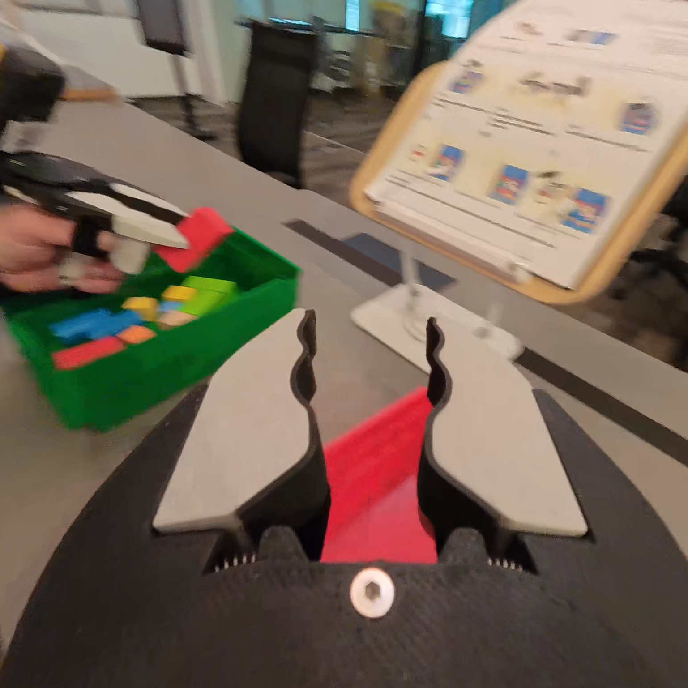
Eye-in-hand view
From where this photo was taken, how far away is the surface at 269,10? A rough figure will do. 466 centimeters
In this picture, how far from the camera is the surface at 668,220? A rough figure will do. 284 centimeters
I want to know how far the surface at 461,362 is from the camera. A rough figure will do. 10 centimeters
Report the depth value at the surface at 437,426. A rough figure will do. 8 centimeters
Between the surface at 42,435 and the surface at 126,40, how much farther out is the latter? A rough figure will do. 371 centimeters
